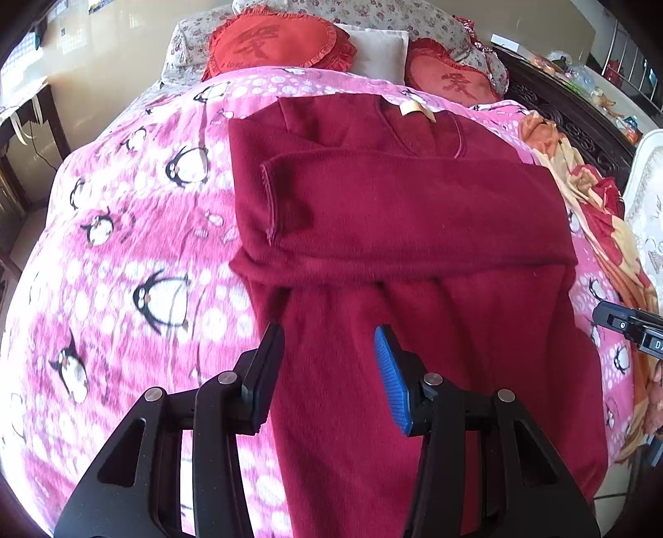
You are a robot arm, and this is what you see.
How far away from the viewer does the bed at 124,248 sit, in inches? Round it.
7 inches
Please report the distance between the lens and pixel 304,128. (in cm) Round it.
22 centimeters
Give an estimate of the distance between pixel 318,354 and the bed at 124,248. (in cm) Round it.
19 centimeters
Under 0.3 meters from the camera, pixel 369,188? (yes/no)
Yes
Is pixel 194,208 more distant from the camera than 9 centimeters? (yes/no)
Yes
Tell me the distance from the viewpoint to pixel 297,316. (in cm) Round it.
17 centimeters
